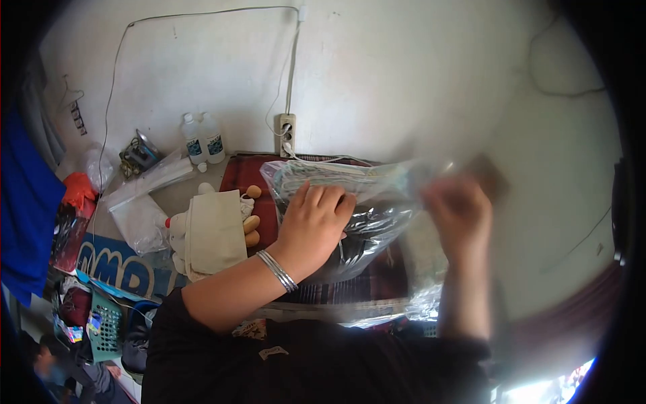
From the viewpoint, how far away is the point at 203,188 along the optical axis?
25.61 inches

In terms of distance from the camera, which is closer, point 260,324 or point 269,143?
point 260,324

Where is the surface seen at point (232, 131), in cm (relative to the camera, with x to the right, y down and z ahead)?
(-33.3, -33.6, 78.6)

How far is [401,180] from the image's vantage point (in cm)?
35.0

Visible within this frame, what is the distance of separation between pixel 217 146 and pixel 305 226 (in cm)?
67.3

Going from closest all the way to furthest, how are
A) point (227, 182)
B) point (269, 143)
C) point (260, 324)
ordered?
point (260, 324), point (227, 182), point (269, 143)

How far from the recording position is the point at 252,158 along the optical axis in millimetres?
818

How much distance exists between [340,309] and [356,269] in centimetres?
16.7

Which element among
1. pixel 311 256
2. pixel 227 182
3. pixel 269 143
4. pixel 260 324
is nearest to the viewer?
pixel 311 256

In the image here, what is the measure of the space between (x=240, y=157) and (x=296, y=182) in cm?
60.0

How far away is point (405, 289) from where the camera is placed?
567 mm

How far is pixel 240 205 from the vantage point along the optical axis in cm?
61.8

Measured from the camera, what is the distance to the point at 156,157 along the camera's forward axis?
2.469ft

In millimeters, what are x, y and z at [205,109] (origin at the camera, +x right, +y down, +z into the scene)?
(-419, -399, 669)

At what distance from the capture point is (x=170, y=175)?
0.700 meters

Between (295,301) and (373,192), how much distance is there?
0.386 meters

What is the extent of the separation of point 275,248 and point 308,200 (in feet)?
0.248

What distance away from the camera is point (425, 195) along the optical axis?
7.53 inches

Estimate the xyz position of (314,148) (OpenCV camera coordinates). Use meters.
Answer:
(0.012, -0.274, 0.882)

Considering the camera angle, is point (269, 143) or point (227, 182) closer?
point (227, 182)

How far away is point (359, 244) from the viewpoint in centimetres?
35.9

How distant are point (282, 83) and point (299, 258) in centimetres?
63.2
